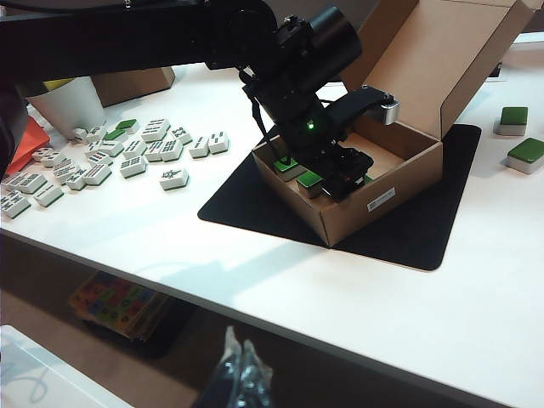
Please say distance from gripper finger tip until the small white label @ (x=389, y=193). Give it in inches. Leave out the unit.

16.4

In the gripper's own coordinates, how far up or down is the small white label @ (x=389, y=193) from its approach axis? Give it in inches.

6.3 down

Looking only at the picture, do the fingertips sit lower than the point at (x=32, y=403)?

no

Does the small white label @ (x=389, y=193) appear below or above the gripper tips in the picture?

above

